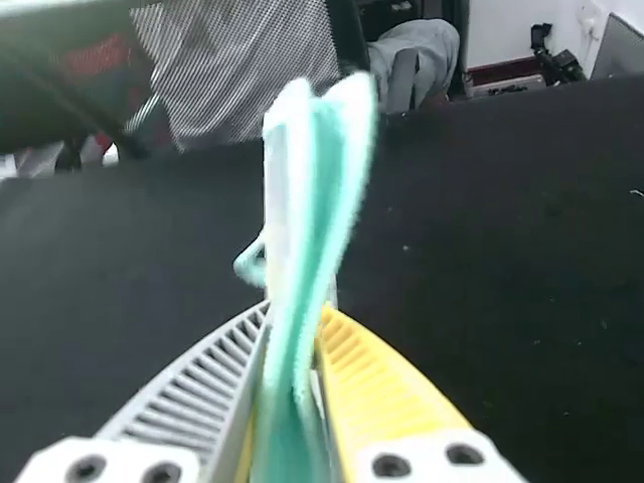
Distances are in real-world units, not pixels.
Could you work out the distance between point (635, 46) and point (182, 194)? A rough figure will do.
About 1185mm.

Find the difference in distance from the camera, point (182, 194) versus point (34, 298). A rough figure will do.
About 67mm.

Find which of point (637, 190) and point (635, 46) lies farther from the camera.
Point (635, 46).

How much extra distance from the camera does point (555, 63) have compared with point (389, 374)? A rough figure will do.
About 1305mm.

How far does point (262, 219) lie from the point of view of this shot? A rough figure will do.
About 443mm.

